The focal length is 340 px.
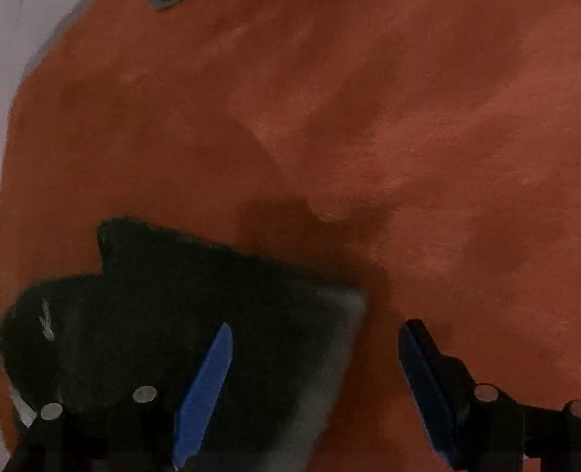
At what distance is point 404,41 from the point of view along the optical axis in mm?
158

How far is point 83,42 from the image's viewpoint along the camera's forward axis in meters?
0.470

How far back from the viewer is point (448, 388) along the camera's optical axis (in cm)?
7.6

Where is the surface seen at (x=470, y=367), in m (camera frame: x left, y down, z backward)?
(-0.079, 0.058, -0.127)

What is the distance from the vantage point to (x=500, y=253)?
12.6cm

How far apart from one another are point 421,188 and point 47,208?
1.696 feet

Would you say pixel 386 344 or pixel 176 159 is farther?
pixel 176 159

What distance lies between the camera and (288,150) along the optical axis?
19.3cm

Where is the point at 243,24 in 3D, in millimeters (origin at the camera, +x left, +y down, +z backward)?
(41, -169, -233)

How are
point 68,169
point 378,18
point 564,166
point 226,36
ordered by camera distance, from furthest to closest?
point 68,169, point 226,36, point 378,18, point 564,166

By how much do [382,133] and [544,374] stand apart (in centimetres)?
13.9

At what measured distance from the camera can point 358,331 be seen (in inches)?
6.21

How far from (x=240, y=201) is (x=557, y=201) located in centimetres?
17.4

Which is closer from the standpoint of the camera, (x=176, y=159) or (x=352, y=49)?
(x=352, y=49)

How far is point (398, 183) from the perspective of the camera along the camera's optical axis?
15.5 centimetres

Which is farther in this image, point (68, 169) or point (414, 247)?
point (68, 169)

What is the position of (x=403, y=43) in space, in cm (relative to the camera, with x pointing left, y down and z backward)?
(-6.0, -10.6, -15.8)

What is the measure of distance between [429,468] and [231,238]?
17.4cm

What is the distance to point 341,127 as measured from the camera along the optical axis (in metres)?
0.175

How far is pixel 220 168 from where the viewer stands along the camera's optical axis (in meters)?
0.222

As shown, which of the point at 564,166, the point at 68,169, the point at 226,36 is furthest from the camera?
the point at 68,169

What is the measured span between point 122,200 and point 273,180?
174mm

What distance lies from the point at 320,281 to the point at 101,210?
263mm
